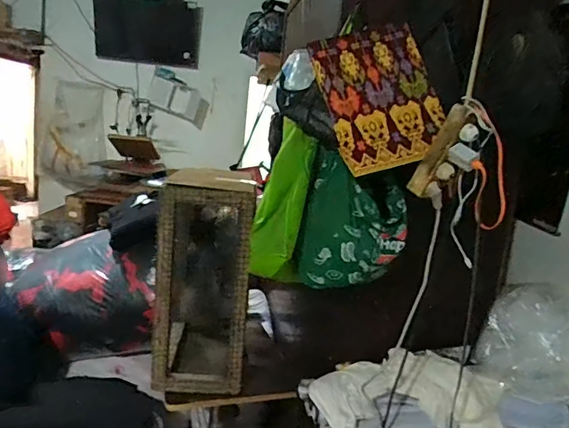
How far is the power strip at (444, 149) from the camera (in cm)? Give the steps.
Edges: (407, 187), (480, 116)
Real span ≈ 21.1 cm
Span in pixels = √((480 − 407)² + (187 − 116)²) = 102 px
Focal length ≈ 480 px
Distance from the camera = focal length × real span ÷ span in pixels = 480 × 21.1 ÷ 102 = 99.3 cm
